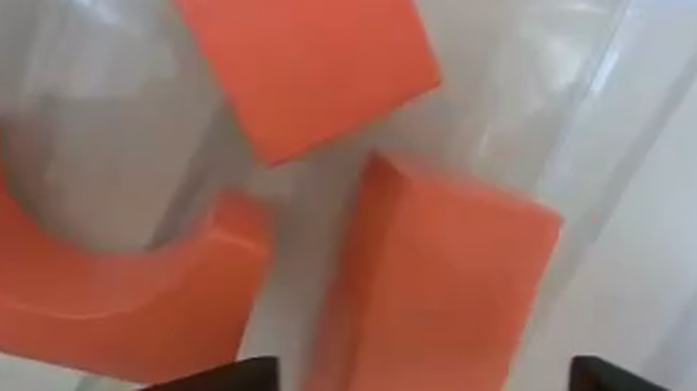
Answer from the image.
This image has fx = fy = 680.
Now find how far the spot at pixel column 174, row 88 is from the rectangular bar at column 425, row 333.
around 6.6 cm
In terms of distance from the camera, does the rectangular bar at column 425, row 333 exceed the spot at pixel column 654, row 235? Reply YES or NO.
NO
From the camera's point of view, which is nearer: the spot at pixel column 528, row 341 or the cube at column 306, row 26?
the cube at column 306, row 26
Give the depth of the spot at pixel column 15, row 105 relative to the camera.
around 12.9 cm
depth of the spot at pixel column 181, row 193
around 13.7 cm
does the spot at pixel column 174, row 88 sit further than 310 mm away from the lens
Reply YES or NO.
NO
